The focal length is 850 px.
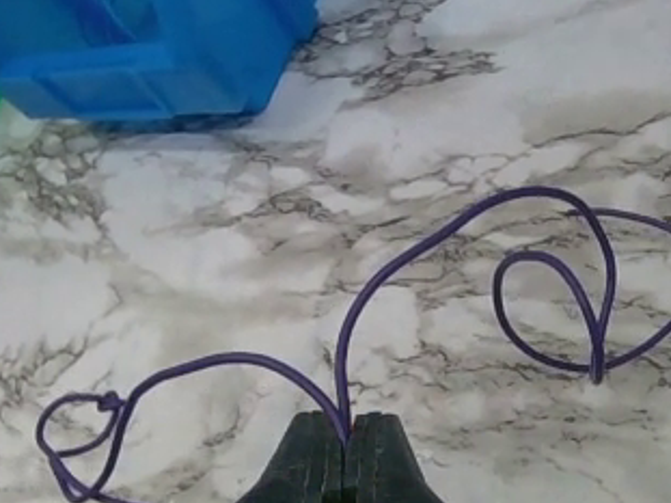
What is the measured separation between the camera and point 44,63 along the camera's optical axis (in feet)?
1.369

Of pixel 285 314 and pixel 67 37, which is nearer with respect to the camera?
pixel 285 314

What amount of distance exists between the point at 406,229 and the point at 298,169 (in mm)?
70

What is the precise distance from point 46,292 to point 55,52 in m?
0.113

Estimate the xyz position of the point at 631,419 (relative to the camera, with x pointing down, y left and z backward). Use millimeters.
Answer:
(50, -87, -242)

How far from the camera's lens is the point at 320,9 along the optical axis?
1.396ft

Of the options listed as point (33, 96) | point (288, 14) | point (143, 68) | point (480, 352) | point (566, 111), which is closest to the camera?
point (480, 352)

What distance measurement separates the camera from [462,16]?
372 millimetres

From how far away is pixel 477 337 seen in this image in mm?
284

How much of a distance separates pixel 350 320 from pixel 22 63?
228mm

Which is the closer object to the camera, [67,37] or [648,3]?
[648,3]

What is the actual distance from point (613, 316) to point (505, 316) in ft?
0.120

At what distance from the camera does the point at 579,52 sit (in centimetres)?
32.7

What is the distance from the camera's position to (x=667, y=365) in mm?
245

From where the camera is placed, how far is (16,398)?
39.0 cm

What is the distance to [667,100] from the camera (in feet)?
0.968

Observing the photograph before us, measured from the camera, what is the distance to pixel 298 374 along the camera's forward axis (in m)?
0.312

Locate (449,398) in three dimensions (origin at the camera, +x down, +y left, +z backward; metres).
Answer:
(0.049, -0.038, -0.277)

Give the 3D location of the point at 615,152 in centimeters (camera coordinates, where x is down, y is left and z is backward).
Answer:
(-3.5, -9.8, -29.5)

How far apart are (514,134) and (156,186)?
7.17 inches

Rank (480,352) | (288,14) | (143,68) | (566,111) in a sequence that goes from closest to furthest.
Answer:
(480,352), (566,111), (143,68), (288,14)

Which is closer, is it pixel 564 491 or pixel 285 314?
pixel 564 491
